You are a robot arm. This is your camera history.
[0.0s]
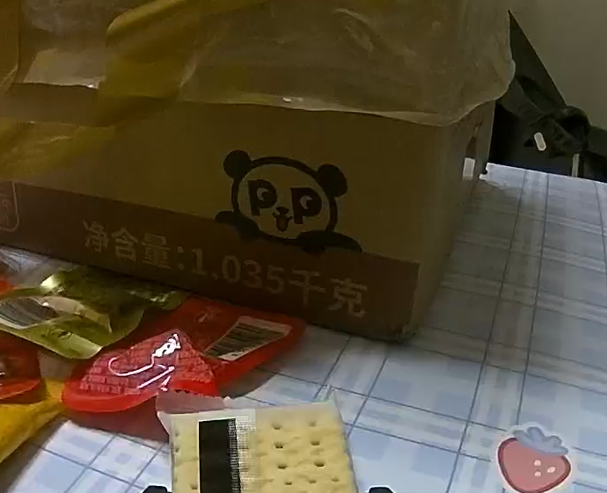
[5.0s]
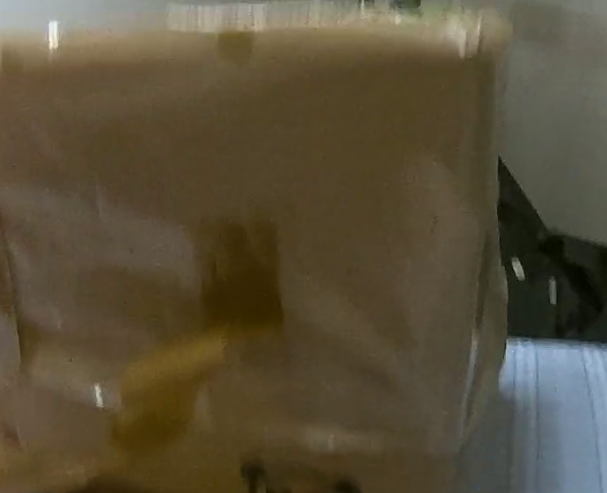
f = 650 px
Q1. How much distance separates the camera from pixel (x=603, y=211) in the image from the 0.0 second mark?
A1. 37.7 cm.

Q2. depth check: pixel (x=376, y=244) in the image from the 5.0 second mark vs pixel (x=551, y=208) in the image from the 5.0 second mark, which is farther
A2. Pixel (x=551, y=208) in the image from the 5.0 second mark.

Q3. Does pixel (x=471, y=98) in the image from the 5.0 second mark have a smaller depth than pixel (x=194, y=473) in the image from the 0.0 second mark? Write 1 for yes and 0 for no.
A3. 0

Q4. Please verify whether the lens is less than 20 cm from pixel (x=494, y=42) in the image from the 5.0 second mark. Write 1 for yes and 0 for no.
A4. 1

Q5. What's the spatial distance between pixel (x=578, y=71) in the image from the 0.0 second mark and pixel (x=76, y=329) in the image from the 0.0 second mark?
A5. 121.2 cm.

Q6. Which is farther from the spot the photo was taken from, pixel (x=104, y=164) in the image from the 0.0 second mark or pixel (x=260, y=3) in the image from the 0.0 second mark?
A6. Pixel (x=104, y=164) in the image from the 0.0 second mark.

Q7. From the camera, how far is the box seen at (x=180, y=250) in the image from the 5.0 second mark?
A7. 20.4 cm.

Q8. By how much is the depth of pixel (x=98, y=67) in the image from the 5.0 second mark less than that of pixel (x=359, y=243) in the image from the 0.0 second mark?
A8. 3.5 cm.

